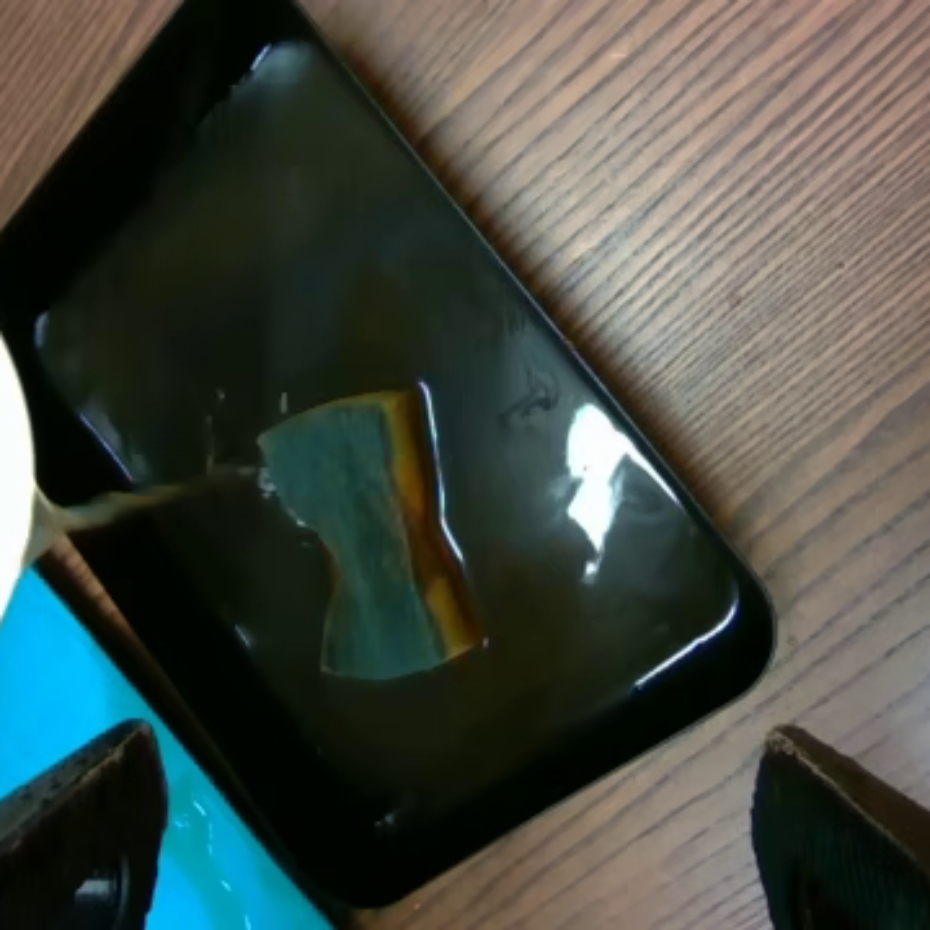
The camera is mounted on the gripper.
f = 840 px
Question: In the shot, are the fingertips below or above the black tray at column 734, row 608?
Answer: below

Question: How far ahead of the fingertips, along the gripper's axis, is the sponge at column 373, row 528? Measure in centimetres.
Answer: 17.6

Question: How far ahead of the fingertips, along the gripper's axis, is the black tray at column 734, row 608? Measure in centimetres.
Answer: 15.3

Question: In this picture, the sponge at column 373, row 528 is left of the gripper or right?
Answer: left

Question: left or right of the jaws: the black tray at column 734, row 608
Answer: right

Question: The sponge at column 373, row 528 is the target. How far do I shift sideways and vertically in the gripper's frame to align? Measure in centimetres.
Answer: left: 2.9, down: 6.6

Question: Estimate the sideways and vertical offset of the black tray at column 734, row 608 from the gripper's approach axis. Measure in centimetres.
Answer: right: 8.8, down: 8.2

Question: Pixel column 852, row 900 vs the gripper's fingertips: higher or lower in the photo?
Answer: lower

